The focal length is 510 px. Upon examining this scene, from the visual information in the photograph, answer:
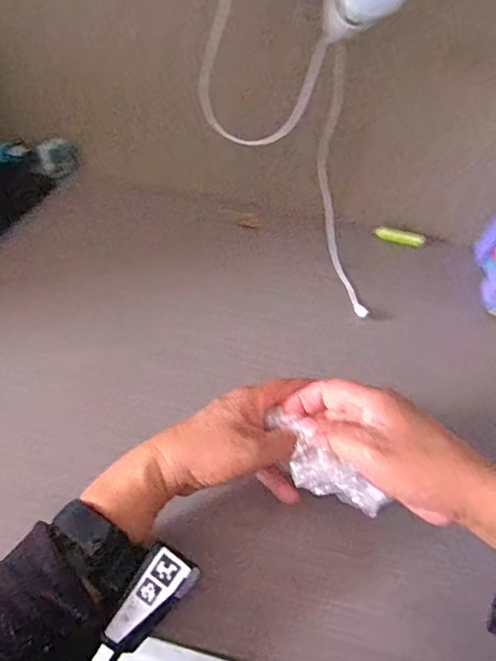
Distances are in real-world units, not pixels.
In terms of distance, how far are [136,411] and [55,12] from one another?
1.761ft

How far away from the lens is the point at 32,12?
0.662m

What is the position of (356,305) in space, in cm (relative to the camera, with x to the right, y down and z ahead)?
(12.5, -2.7, 61.5)

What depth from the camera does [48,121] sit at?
2.377 feet

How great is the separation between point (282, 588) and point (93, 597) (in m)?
0.150

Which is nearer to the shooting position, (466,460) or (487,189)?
(466,460)

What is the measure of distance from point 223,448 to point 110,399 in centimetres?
17.9

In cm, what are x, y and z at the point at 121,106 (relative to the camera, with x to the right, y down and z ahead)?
(-17.6, -30.6, 71.2)

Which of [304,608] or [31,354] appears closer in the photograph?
[304,608]

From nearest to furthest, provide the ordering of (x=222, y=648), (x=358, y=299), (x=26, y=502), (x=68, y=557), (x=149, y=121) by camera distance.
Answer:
(x=68, y=557) < (x=222, y=648) < (x=26, y=502) < (x=358, y=299) < (x=149, y=121)

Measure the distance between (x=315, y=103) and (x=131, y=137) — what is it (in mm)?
253

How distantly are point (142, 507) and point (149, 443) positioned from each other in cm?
4.6

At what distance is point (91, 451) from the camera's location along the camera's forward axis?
437 mm

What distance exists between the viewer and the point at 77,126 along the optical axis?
28.40 inches

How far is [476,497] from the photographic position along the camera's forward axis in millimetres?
306

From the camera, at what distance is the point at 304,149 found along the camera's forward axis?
64.7 cm

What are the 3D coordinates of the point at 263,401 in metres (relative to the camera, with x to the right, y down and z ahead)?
(0.010, 0.054, 0.378)

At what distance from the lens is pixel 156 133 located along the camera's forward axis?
0.700 meters

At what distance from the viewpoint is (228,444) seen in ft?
1.150

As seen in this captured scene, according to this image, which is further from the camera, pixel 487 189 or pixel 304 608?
pixel 487 189

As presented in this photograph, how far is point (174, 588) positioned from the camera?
31.1cm

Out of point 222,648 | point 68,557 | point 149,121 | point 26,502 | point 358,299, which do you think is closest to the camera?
point 68,557

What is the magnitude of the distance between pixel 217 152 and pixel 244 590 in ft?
1.691
